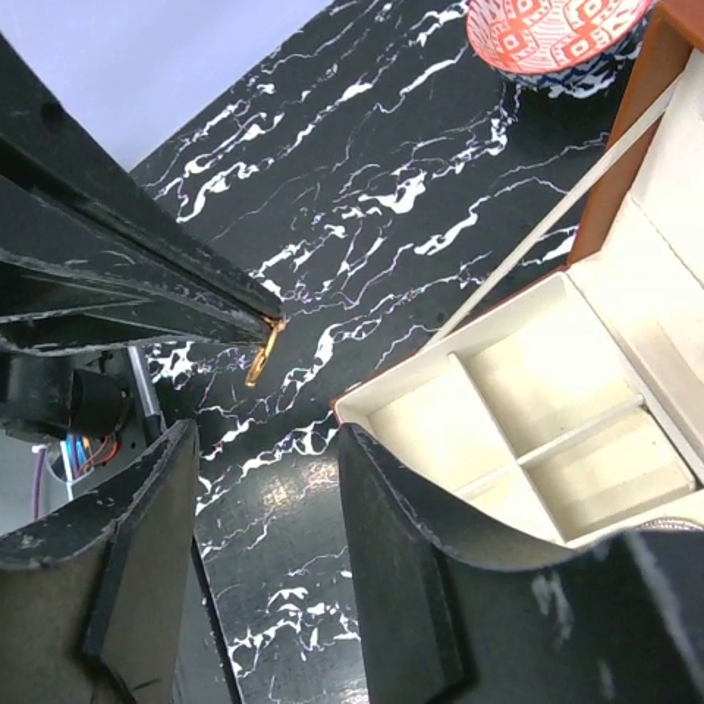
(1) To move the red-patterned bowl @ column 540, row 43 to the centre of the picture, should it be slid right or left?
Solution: left
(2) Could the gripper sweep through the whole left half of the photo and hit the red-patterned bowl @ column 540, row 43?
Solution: no
